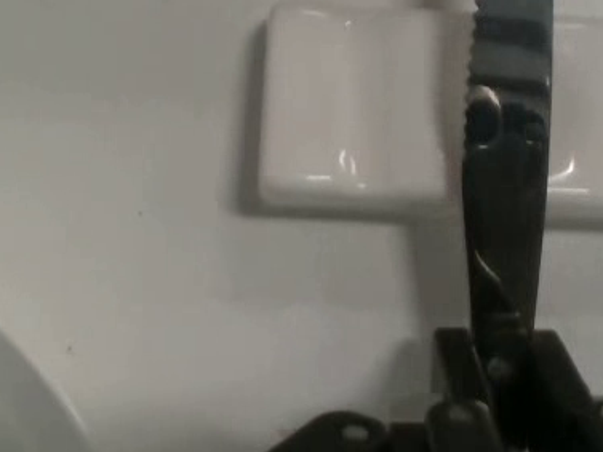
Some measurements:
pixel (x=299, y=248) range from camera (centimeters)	20.4
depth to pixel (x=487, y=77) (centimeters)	18.7
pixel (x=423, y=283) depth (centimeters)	20.4
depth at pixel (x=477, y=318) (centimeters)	18.2
